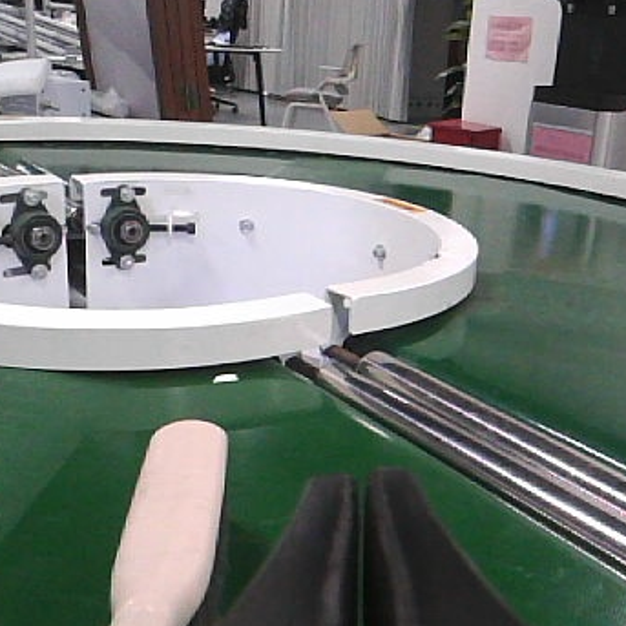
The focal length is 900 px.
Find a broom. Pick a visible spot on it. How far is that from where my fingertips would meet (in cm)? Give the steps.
Where the fingertips would meet: pixel (357, 533), depth: about 12.0 cm
Broom: pixel (161, 542), depth: about 34.3 cm
Forward = object depth - fingertip depth = 34.3 - 12.0 = 22.3 cm
Right of the fingertips: about -7.5 cm
Down from the fingertips: about 5.9 cm
Distance = sqrt(forward^2 + right^2 + down^2) = sqrt(22.3^2 + (-7.5)^2 + 5.9^2) = 24.3 cm
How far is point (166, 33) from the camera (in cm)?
198.6
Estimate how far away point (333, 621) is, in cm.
8.2
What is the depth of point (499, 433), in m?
0.586
